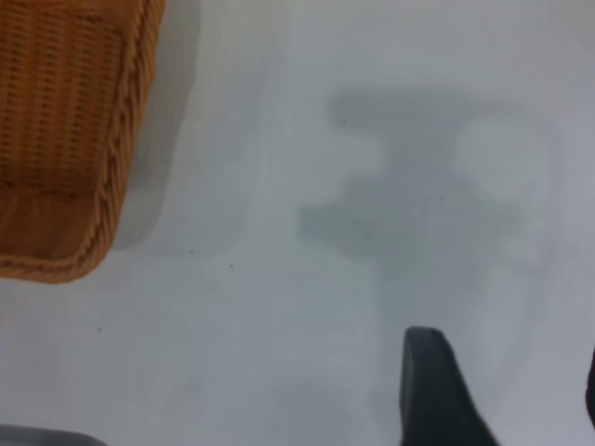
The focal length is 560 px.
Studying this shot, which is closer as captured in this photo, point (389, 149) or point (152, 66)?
point (152, 66)

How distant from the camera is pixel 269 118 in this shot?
1.320 feet

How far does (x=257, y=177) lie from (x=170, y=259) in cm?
8.9

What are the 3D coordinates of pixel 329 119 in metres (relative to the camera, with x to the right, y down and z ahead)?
(0.026, -0.077, 0.403)

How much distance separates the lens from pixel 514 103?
1.315 feet

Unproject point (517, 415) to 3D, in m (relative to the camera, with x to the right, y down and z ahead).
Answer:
(0.172, 0.144, 0.436)

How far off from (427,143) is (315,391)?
0.667 feet

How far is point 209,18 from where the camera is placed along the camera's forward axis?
1.288ft

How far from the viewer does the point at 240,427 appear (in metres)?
0.437

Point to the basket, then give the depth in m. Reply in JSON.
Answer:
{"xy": [66, 139], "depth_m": 0.392}

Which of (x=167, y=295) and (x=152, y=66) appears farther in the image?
(x=167, y=295)

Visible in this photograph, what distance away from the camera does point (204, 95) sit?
40.0 centimetres

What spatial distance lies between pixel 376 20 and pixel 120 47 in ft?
0.578

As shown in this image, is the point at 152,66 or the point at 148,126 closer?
the point at 152,66

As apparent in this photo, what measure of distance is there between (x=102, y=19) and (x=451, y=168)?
0.261 metres

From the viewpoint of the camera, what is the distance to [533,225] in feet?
1.357

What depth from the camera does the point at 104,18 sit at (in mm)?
382

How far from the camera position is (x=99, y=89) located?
0.389m
